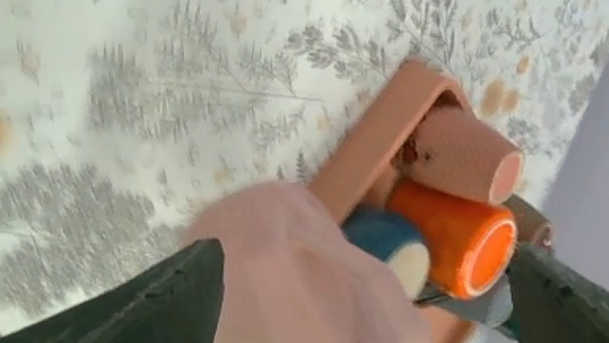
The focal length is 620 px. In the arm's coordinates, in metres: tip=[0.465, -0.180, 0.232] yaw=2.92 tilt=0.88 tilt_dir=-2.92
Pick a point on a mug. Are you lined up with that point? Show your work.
Mug: pixel (313, 320)
Going straight down, the gripper lands at: (11, 51)
Gap right in the image ≈ 0.034 m
Gap up in the image ≈ -0.082 m
Image right, in the arm's axes = (cos(yaw), sin(yaw)) = (cos(2.92), sin(2.92)) = (-0.976, 0.220)
Image up, in the arm's axes = (-sin(yaw), cos(yaw)) = (-0.220, -0.976)
Move = gap right × image right + gap up × image up = 0.034 × (-0.976, 0.220) + (-0.082) × (-0.220, -0.976) = (-0.015, 0.088) m
Goal = tip + move = (0.465, -0.180) + (-0.015, 0.088) = (0.450, -0.092) m
Length of the move = √((-0.015)² + 0.088²) = 0.089 m
Lined up (within 0.02 m)? 0.089 ≥ 0.02, so no
